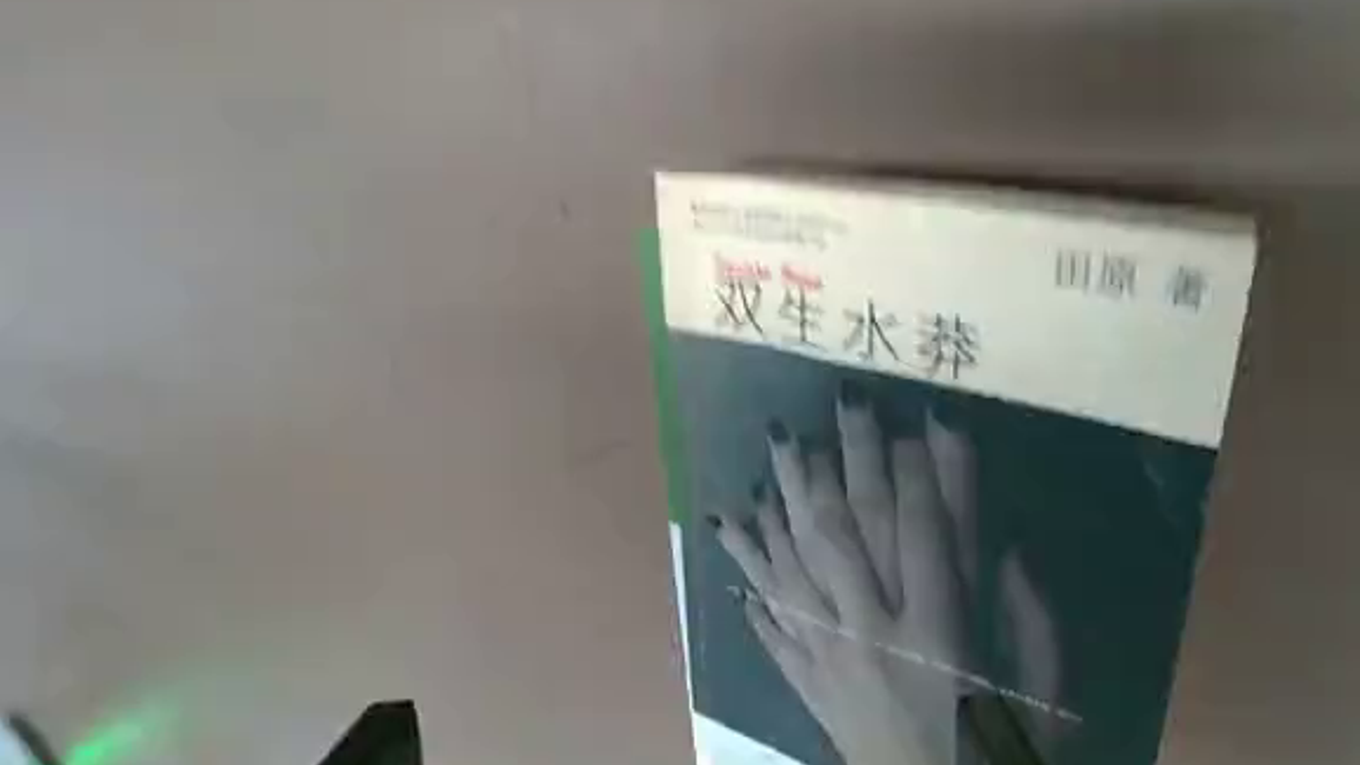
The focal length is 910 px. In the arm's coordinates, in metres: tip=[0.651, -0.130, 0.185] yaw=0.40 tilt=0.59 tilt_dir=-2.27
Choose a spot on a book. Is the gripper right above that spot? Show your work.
Book: pixel (954, 519)
Going straight down, the gripper lands at: (947, 439)
Gap right in the picture ≈ 0.003 m
Gap up in the picture ≈ -0.025 m
Picture right, in the arm's axes = (cos(yaw), sin(yaw)) = (cos(0.40), sin(0.40)) = (0.921, 0.389)
Picture up, in the arm's axes = (-sin(yaw), cos(yaw)) = (-0.389, 0.921)
Move = gap right × picture right + gap up × picture up = 0.003 × (0.921, 0.389) + (-0.025) × (-0.389, 0.921) = (0.012, -0.022) m
Target = tip + move = (0.651, -0.130) + (0.012, -0.022) = (0.663, -0.152) m
Distance to move = √(0.012² + (-0.022)²) = 0.025 m
Lined up (within 0.02 m)? 0.025 ≥ 0.02, so no
